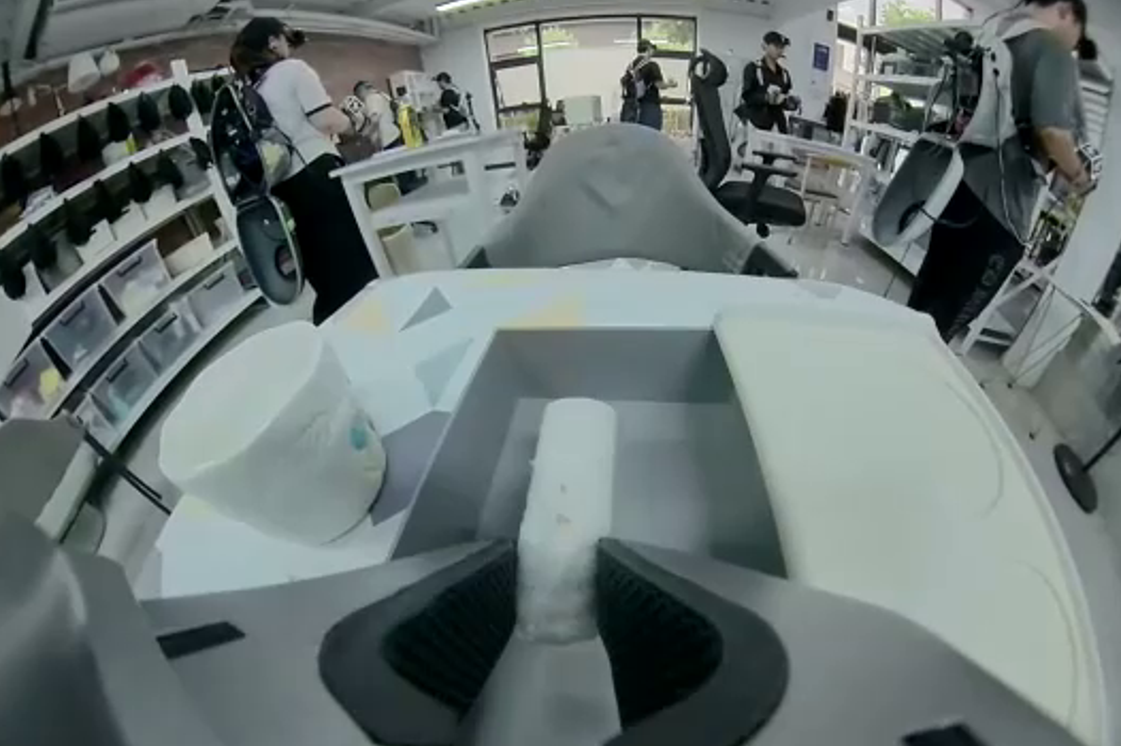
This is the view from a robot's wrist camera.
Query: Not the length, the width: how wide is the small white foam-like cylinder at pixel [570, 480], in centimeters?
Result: That'd be about 3.1 cm.
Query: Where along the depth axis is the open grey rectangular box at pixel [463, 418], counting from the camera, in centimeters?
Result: Depth: 15.4 cm.
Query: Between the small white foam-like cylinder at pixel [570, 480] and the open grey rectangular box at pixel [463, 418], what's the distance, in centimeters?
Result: roughly 6.7 cm
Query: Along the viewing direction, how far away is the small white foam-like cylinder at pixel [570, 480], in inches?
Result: Depth: 4.5 in.
